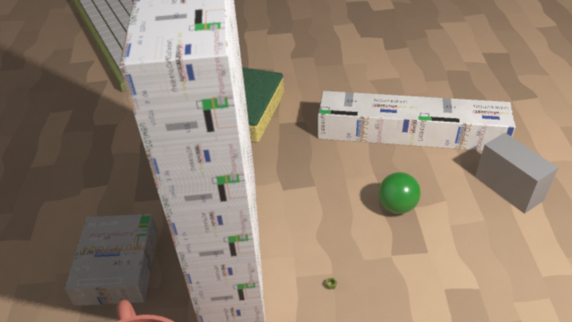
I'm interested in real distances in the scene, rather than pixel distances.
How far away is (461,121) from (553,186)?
0.118 metres

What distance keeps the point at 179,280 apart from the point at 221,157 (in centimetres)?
23.0

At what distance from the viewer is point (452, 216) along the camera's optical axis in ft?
1.835

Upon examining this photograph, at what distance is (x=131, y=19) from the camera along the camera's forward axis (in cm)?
31.0

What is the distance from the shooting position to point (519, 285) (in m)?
0.497

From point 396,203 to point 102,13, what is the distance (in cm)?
58.5

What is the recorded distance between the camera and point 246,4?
0.901 m

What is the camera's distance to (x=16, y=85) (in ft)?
2.501

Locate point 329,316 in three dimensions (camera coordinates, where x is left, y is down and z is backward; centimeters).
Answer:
(-3.9, 13.9, -48.2)

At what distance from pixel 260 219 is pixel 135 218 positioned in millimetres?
125

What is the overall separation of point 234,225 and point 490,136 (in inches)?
14.30

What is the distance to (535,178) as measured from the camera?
52.7 cm

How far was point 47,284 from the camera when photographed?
0.520 metres

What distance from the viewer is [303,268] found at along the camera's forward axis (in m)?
0.520

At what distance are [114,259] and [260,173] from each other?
190 millimetres

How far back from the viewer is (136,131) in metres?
0.680

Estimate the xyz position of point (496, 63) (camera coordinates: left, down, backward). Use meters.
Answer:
(-0.289, -0.134, -0.751)

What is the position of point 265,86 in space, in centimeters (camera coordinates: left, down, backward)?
(2.5, -9.3, -68.1)
